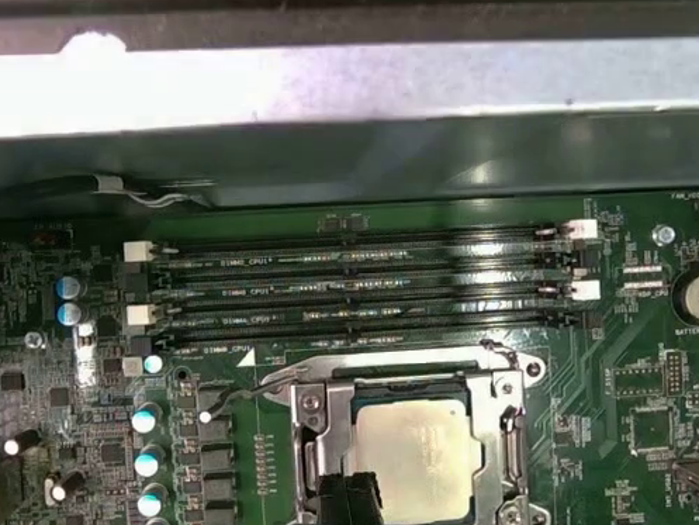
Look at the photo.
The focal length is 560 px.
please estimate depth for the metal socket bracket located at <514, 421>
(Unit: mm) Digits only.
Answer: 201
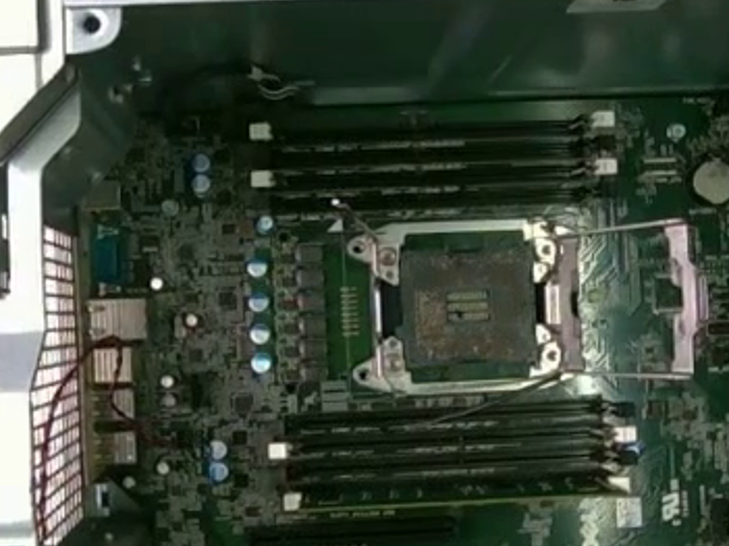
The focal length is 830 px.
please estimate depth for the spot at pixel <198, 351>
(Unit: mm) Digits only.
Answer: 355
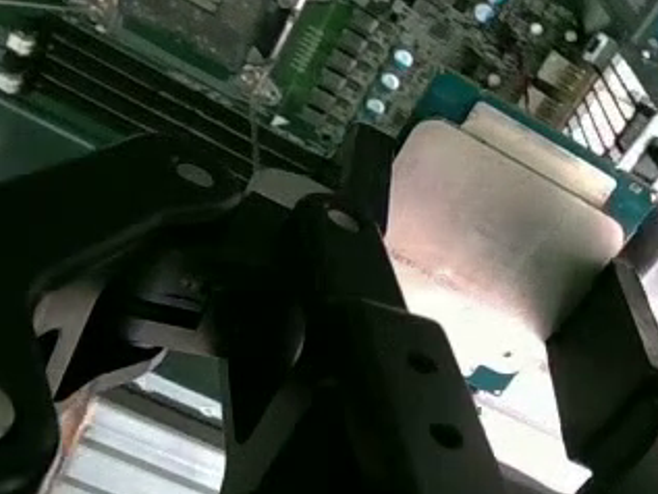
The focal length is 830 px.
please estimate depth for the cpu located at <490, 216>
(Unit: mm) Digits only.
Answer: 145
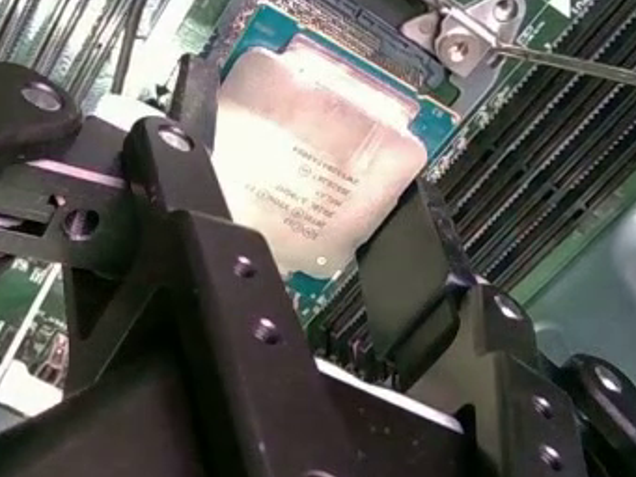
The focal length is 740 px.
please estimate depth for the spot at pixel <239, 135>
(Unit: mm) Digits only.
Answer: 146
